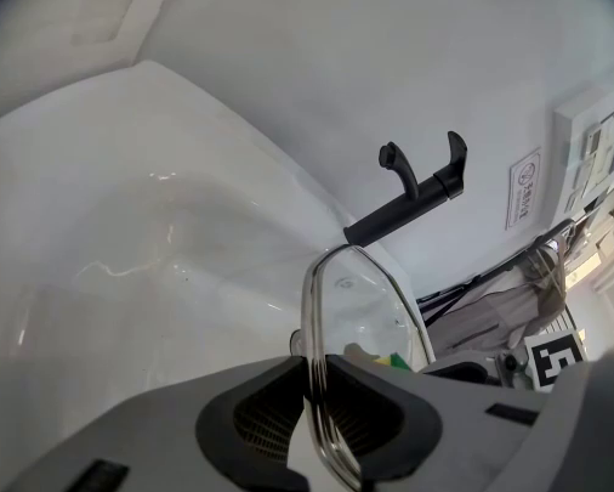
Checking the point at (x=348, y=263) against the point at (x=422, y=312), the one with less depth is the point at (x=348, y=263).
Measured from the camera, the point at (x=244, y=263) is 0.214 meters away.
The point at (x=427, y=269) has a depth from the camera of 0.502 meters.
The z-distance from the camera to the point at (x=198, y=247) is 0.179 meters.
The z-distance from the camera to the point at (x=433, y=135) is 0.247 meters.
